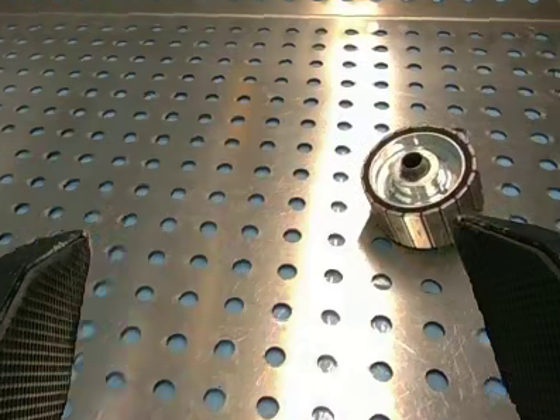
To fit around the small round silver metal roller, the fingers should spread 3.5 cm.
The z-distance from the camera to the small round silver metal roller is 18.2 cm.
